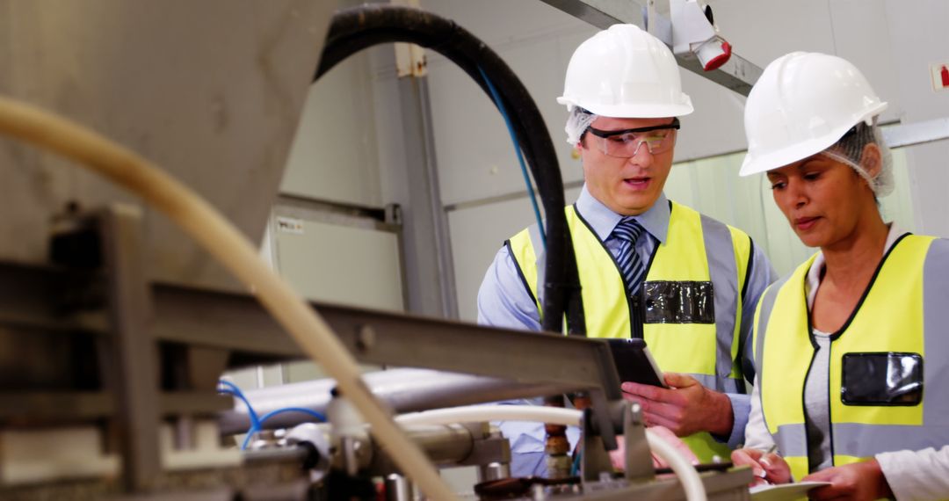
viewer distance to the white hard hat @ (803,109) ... 2.95 m.
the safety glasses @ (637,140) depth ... 3.22 m.
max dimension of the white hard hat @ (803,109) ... 0.29 m.
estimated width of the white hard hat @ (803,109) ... 0.19 m.
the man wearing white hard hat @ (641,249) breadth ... 0.53 m.
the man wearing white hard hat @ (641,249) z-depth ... 3.21 m.
